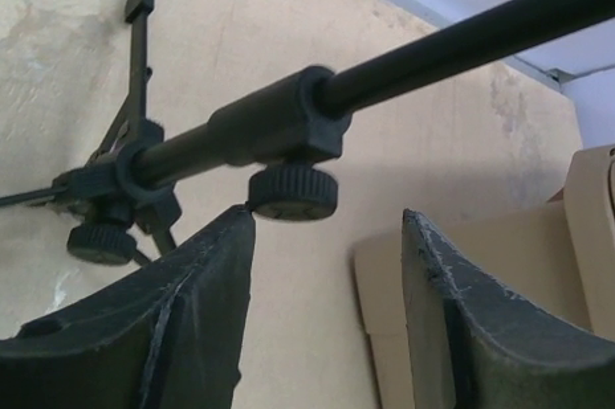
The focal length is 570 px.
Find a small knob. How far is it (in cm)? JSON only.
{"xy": [293, 191], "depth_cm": 13.2}
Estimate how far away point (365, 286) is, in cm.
34.5
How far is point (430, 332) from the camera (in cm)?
8.8
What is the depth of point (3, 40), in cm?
23.6
